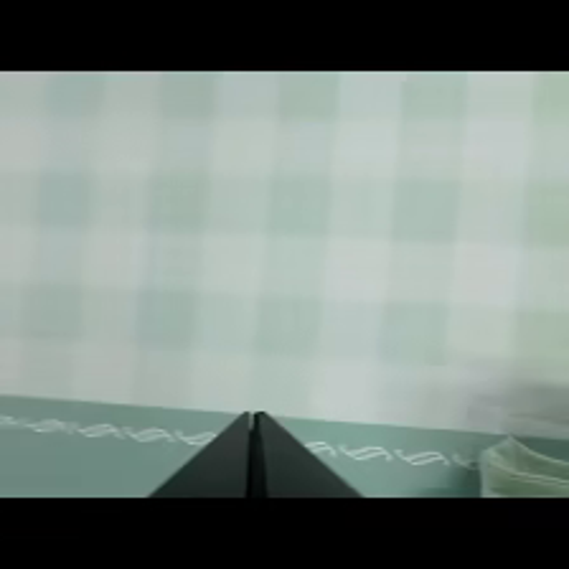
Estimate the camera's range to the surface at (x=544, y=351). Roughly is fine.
Around 15 inches.
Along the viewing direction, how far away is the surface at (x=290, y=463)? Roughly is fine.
It's 6 inches away.
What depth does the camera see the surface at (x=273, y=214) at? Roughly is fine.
16 inches from the camera.
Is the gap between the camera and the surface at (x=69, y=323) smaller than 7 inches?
No
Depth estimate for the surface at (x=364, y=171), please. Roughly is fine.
Somewhere near 16 inches.
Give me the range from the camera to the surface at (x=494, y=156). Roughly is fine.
15 inches or so.
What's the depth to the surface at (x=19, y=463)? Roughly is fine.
Its depth is about 16 inches.
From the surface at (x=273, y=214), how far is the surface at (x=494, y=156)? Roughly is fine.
About 6 inches apart.
